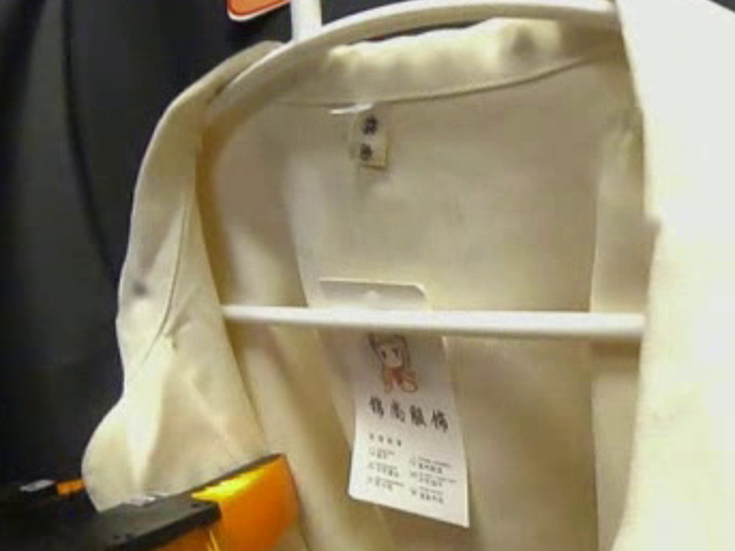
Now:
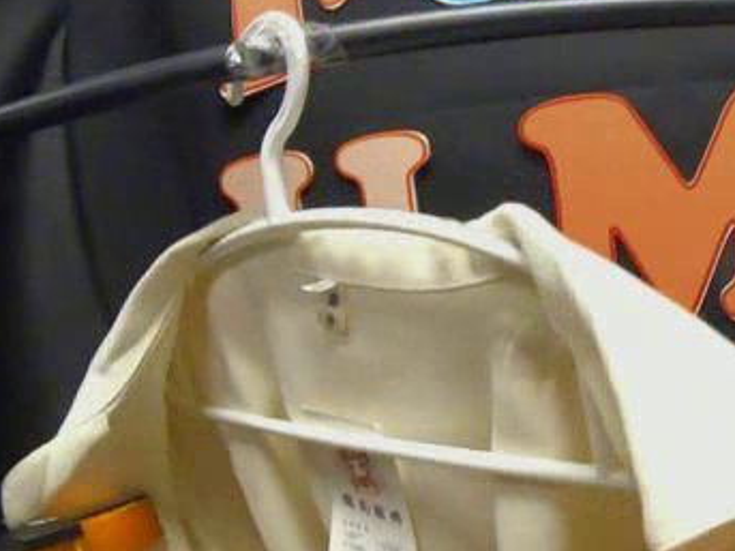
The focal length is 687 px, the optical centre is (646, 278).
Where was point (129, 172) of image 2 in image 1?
[130, 95]
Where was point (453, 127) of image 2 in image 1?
hidden
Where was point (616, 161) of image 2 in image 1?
hidden
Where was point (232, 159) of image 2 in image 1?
hidden
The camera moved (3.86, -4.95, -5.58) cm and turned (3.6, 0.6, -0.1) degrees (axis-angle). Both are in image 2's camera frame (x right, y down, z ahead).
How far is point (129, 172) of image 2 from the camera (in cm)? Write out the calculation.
Match in image 1: (130, 95)
Lens distortion: too large to triangulate
Estimated depth ≈ 81.2 cm
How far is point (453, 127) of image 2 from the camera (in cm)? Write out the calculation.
Match in image 1: hidden, so can't triangulate
Estimated depth ≈ 81.3 cm
